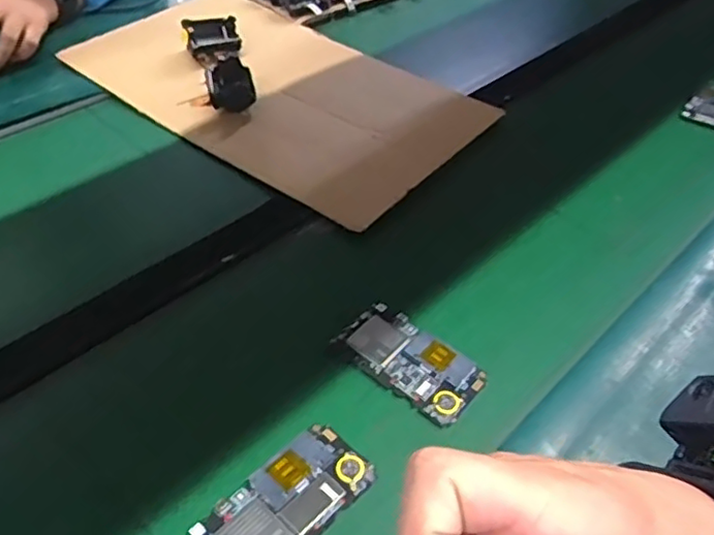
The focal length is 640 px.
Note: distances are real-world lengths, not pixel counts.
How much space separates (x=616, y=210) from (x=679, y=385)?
0.23m

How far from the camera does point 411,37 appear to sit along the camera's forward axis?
1.02 meters

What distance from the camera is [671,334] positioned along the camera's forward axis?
1.857 ft

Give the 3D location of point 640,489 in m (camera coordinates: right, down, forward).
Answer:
(0.107, 0.084, 0.236)

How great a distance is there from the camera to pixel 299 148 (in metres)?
0.75

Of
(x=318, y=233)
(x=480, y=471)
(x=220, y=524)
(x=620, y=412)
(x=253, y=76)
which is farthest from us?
(x=253, y=76)

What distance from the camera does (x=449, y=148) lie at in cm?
75.8

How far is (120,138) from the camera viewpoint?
773 millimetres

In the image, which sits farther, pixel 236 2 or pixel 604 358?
pixel 236 2

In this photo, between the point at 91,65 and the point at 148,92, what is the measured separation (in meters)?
0.09

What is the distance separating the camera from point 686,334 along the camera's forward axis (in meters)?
0.57

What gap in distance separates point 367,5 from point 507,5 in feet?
0.82

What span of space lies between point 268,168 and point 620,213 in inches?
15.53

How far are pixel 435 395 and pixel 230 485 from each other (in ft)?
0.57

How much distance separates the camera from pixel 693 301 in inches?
23.31

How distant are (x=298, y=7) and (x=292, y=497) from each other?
752 millimetres

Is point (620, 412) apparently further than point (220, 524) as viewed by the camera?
Yes

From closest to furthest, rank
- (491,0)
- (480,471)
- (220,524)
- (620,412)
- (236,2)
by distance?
(480,471), (220,524), (620,412), (236,2), (491,0)

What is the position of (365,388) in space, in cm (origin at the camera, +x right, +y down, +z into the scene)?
(0.7, 10.1, 53.4)

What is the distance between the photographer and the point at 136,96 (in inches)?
31.74

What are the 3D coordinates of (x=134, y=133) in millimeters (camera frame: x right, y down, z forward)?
(-262, -158, 777)

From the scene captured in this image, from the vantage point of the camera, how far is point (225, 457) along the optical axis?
49.5cm
